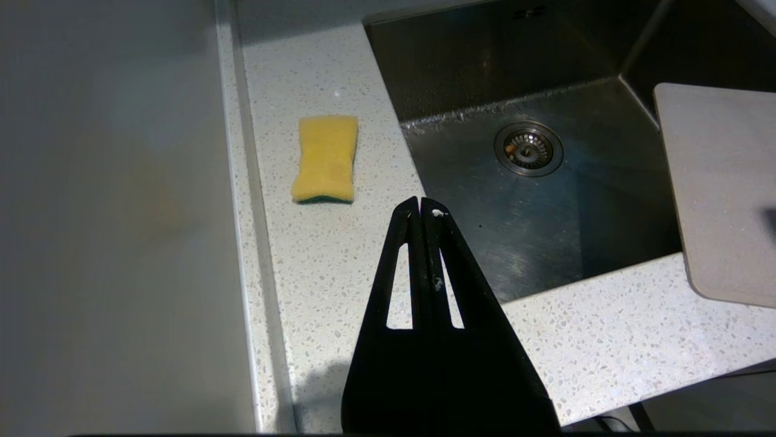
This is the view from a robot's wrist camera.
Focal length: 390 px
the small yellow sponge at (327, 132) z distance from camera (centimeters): 38.9
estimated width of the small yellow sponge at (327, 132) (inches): 2.0
